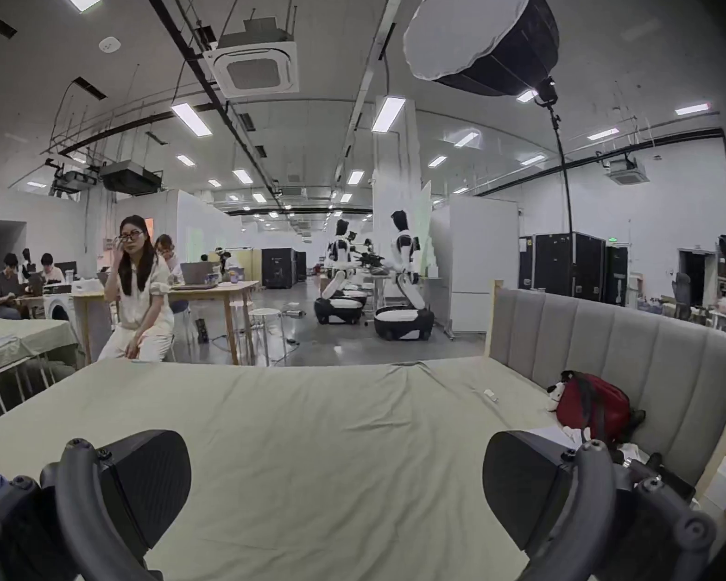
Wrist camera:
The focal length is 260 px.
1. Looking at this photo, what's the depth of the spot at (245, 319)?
2.33 m.
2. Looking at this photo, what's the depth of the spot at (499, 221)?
3.06 m.
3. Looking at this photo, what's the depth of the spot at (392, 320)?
3.00 m.
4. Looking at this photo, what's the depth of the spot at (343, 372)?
1.04 m.
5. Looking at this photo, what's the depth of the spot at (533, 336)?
0.90 m.
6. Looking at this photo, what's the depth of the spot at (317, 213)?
7.71 m.
